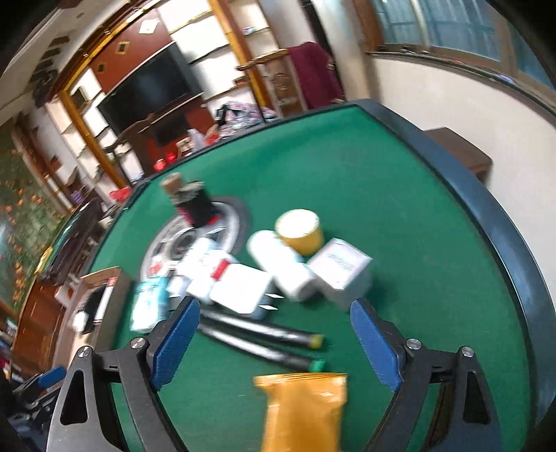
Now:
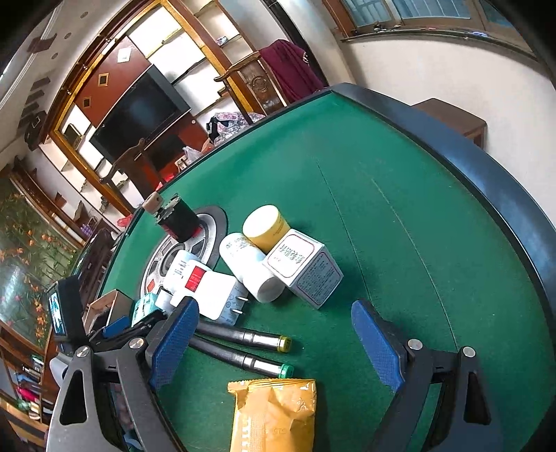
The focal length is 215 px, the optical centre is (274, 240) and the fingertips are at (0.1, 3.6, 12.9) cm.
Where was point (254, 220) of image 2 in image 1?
[290, 222]
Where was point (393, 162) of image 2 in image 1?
[413, 188]
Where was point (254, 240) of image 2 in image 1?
[290, 241]
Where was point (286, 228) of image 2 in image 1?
[321, 234]
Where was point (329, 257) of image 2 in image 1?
[369, 268]
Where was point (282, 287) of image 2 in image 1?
[318, 288]
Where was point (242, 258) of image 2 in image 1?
[279, 257]
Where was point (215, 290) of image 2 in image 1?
[247, 283]
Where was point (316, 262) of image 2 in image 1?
[362, 270]
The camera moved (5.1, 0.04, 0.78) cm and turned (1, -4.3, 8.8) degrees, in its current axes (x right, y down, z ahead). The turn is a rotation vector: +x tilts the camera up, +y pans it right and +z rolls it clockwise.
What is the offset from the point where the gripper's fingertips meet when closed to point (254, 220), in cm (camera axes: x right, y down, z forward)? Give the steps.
Match in image 1: (290, 222)
Lens distortion: small
With the camera's turn undone = (290, 222) rotated by (-1, 4.3, -8.8) degrees = (304, 222)
Parallax in x = 304 - 254 = 50 px
Pixels from centre = 304 - 274 = 30 px
Depth = (focal length * move right - pixels from centre * move ahead) / parallax = (215 * 5.1 - 30 * 0.78) / 50 = (1096.5 - 23.4) / 50 = 1073.1 / 50 = 21.5 cm
Right of the camera = (x - centre x) * depth / focal length = (254 - 274) * 21.5 / 215 = -2.0 cm
Down from the camera = (y - centre y) * depth / focal length = (220 - 240) * 21.5 / 215 = -2.0 cm
Offset = (right, down, depth) - fingertips = (-2.0, -2.0, 21.5) - (0.1, 3.6, 12.9) = (-2.1, -5.6, 8.6) cm
Between the fingers? no
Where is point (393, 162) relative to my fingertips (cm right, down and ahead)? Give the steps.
Match in image 1: (413, 188)
Lens distortion: too large to triangulate
Depth ≈ 21.3 cm
Right of the camera ≈ 14.1 cm
Down from the camera ≈ -9.2 cm
Offset = (right, down, depth) - fingertips = (14.1, -9.2, 21.3) - (0.1, 3.6, 12.9) = (14.0, -12.8, 8.4) cm
Between the fingers? no
